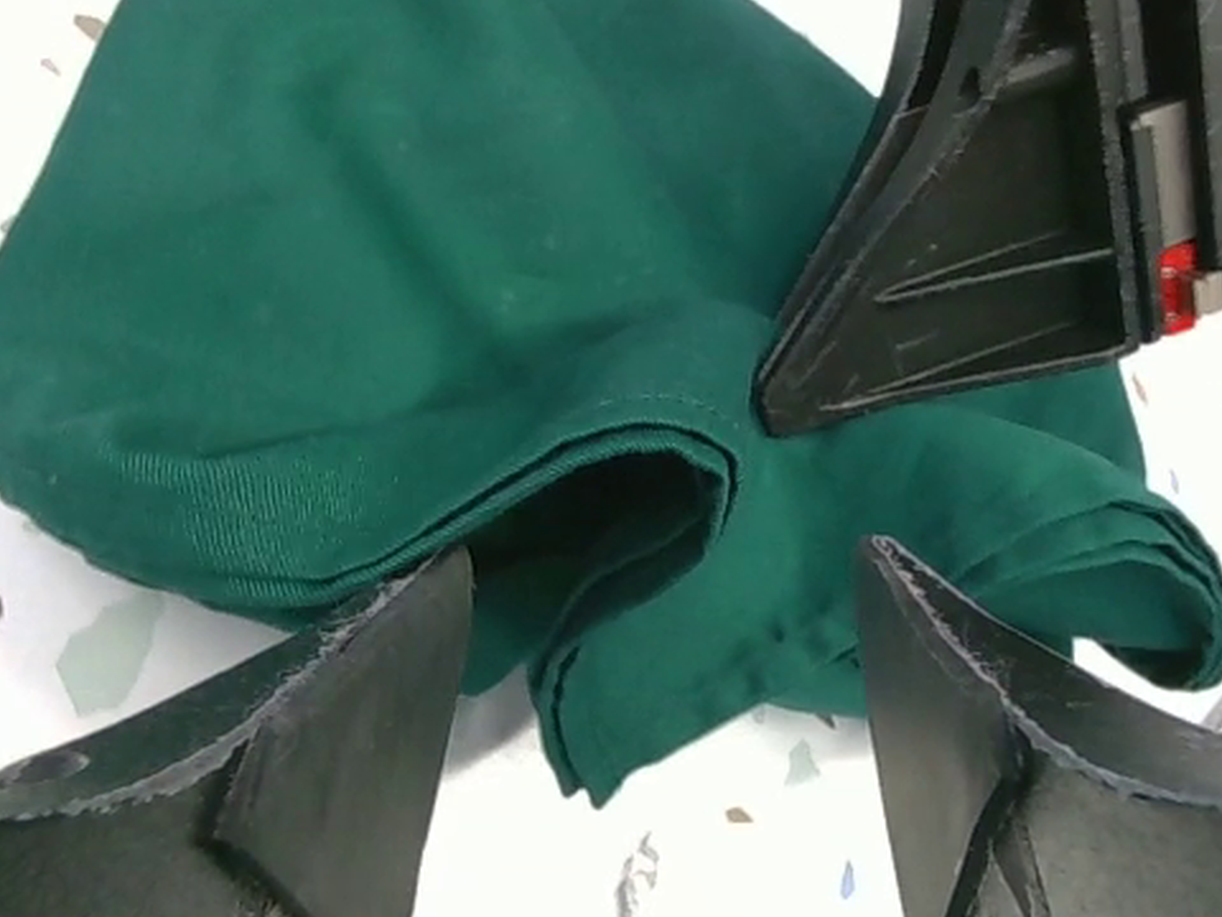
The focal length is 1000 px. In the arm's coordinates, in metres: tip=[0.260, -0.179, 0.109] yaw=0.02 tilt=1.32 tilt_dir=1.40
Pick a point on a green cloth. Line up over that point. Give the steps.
Green cloth: pixel (423, 217)
Where the gripper would land: (521, 607)
Error right in the image: about -0.030 m
Error up in the image: about 0.070 m
Image right, in the arm's axes = (cos(yaw), sin(yaw)) = (cos(0.02), sin(0.02)) = (1.000, 0.020)
Image up, in the arm's axes = (-sin(yaw), cos(yaw)) = (-0.020, 1.000)
Move = error right * image right + error up * image up = -0.030 * (1.000, 0.020) + 0.070 * (-0.020, 1.000) = (-0.031, 0.069) m
New position = tip + move = (0.260, -0.179) + (-0.031, 0.069) = (0.229, -0.110) m
Length of the move = sqrt((-0.031)^2 + 0.069^2) = 0.076 m
Lined up before moving (within 0.02 m)? 0.076 >= 0.02, so no
